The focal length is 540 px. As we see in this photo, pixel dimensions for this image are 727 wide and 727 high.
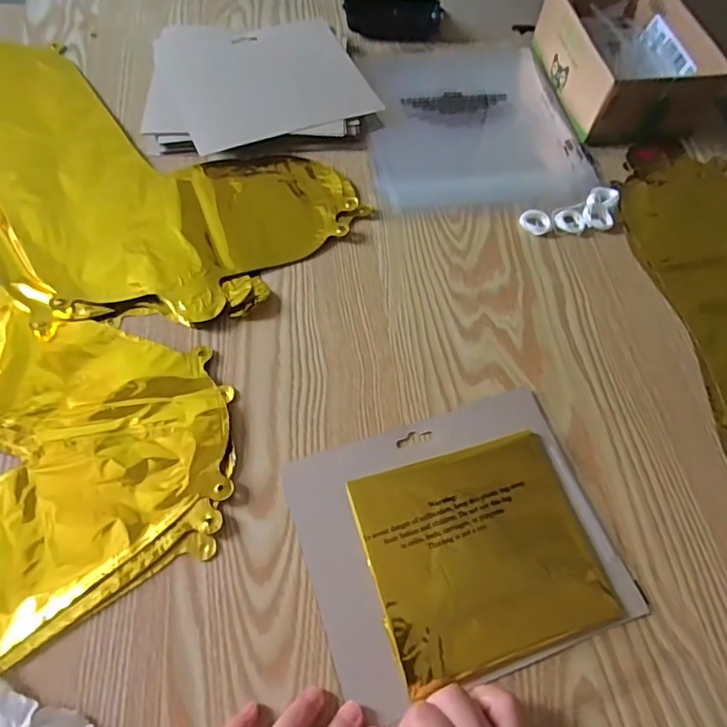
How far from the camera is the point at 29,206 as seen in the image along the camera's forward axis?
472 mm

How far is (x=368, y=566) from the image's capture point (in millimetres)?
340

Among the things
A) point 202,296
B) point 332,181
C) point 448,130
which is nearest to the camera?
point 202,296

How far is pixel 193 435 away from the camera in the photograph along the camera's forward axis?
14.75 inches

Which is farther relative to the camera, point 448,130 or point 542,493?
point 448,130

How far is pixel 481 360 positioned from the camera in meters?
0.422

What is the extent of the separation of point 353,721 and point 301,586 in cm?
7.7

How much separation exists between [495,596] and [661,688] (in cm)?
10.6

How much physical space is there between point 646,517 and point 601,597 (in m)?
0.067

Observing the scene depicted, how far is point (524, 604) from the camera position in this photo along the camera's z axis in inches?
13.05

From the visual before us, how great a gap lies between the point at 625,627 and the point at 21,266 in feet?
1.689

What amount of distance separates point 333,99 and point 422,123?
9.5cm

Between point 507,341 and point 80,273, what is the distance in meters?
0.352

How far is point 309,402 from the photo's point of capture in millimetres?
398

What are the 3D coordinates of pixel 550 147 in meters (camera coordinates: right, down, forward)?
(0.191, -0.222, 0.549)

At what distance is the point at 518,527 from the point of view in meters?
0.352

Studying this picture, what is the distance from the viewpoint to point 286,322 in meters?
0.432

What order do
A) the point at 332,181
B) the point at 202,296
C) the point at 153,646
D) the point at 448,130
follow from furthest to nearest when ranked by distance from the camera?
the point at 448,130 → the point at 332,181 → the point at 202,296 → the point at 153,646

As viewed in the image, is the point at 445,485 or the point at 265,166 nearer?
the point at 445,485

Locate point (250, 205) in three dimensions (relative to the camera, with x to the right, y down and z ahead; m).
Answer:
(-0.102, -0.143, 0.484)

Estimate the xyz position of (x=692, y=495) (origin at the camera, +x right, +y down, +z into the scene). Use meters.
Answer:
(0.231, 0.092, 0.376)

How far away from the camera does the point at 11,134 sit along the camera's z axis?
0.521 meters

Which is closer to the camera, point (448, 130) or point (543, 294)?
point (543, 294)
